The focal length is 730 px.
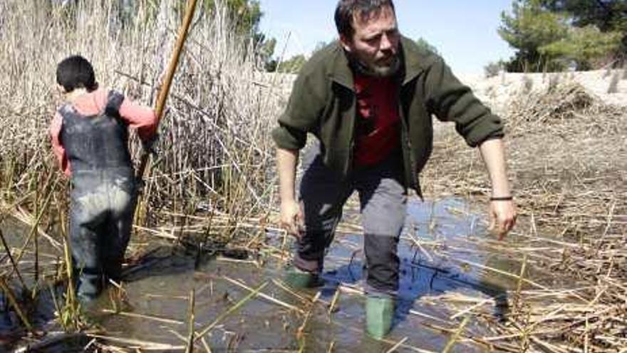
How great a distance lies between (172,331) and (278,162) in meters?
0.90

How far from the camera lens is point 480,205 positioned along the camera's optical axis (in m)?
7.22

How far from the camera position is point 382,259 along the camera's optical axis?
337 cm

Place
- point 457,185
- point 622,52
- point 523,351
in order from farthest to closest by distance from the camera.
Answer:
1. point 622,52
2. point 457,185
3. point 523,351

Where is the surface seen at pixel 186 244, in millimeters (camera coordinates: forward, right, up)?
(4645, -811, -432)

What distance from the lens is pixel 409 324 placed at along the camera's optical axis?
354cm

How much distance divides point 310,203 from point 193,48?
6.64ft

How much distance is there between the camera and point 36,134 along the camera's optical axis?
5457 mm

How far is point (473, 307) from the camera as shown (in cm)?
363

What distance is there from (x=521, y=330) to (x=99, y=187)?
83.3 inches

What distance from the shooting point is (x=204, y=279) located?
4.09 m

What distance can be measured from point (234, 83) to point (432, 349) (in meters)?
3.13

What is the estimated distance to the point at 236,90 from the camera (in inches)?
224

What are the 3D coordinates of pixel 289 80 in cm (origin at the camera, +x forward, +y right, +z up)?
(658, -22, 87)

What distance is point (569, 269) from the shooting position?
4594mm

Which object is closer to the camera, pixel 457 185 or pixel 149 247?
pixel 149 247

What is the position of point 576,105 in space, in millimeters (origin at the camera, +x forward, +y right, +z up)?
(12211, 4414, 1195)

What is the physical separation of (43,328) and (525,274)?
2873 mm

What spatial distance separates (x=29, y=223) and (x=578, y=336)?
354 centimetres

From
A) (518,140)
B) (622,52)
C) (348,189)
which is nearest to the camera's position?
(348,189)

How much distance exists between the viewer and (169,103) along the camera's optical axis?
5090mm

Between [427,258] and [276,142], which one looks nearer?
[276,142]

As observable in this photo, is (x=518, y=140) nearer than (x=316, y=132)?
No
